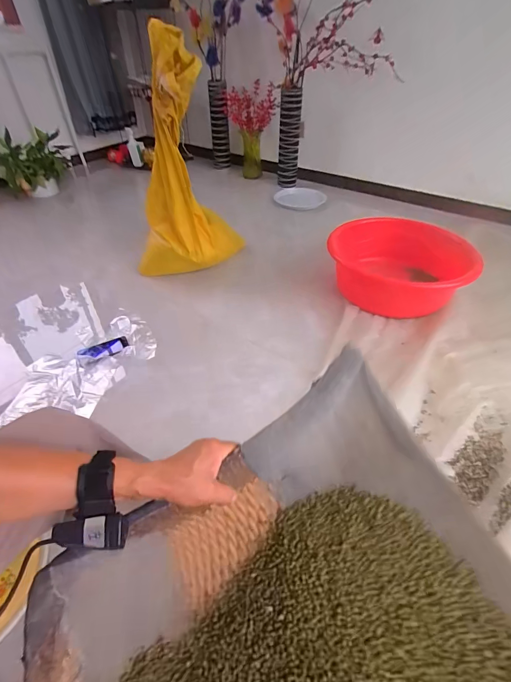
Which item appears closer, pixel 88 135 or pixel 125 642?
pixel 125 642

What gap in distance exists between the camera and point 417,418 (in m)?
0.96

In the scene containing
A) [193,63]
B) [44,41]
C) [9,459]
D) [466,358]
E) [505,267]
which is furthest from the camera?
[44,41]

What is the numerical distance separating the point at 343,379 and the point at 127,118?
2.66 m

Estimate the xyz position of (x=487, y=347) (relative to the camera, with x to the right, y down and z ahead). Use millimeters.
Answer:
(767, 22, 1131)

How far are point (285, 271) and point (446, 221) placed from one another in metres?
0.90

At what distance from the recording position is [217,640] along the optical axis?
1.347ft

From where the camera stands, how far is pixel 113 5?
5.584ft

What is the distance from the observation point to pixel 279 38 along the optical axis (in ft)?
6.16

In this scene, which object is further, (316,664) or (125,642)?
(125,642)

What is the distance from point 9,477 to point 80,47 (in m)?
2.56

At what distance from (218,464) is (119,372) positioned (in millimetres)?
772

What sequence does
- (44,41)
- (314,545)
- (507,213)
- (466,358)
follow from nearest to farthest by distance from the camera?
(314,545)
(466,358)
(507,213)
(44,41)

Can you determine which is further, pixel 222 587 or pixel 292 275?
pixel 292 275

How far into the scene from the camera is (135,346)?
1133 mm

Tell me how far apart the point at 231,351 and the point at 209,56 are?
1.74 m

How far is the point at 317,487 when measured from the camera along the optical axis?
0.45 metres

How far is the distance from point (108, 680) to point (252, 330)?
2.939 ft

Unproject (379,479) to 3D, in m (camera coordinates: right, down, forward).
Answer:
(0.151, 0.169, 0.420)

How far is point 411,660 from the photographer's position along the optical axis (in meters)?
0.32

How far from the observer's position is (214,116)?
2.25 m

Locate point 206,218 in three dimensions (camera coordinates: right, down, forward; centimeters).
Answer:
(-19.3, -47.6, 133.8)

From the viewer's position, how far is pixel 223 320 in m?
1.27
